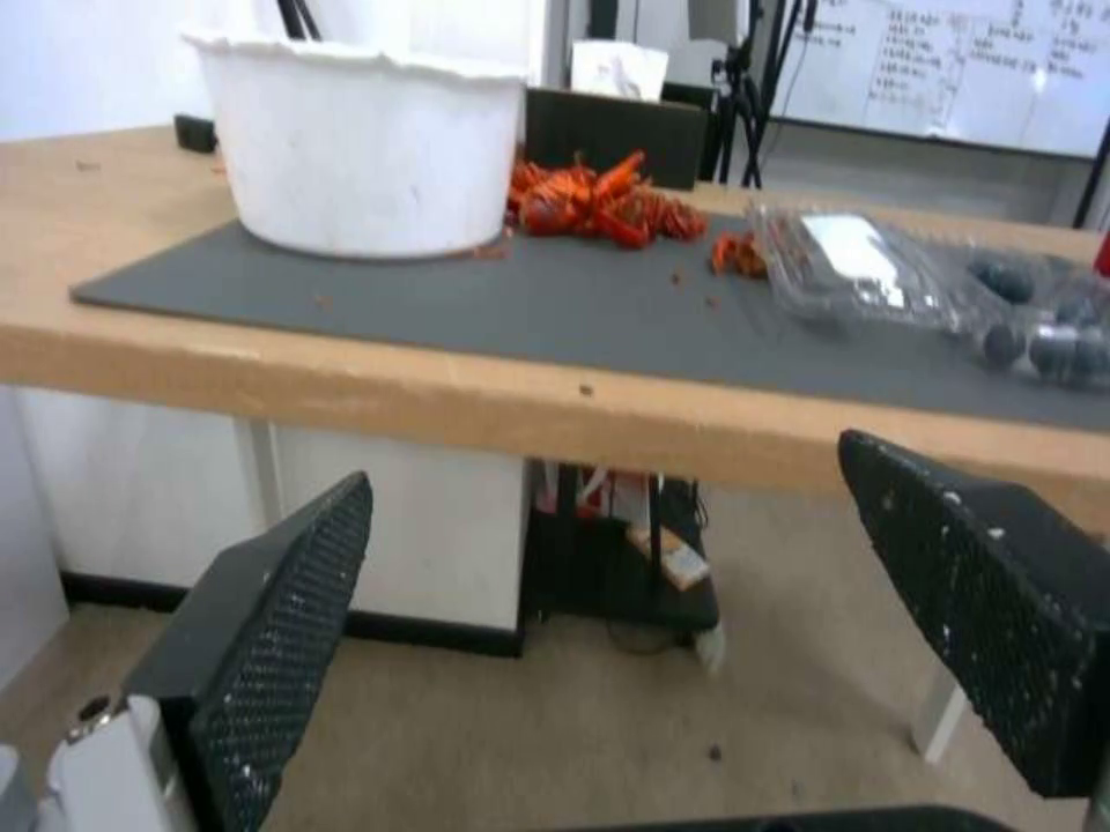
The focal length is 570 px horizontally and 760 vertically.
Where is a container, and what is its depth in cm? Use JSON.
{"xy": [364, 151], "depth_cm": 32.0}
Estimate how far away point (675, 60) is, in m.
2.547
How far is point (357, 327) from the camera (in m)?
0.272
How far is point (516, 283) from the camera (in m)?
0.347
